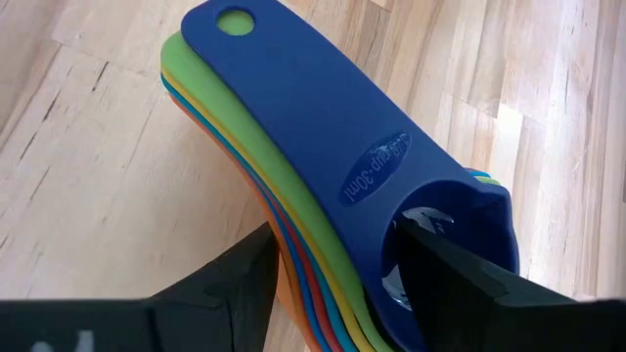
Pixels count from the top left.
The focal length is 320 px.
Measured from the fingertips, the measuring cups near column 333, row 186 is 35mm away.
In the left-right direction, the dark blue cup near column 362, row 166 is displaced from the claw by 3mm to the right.
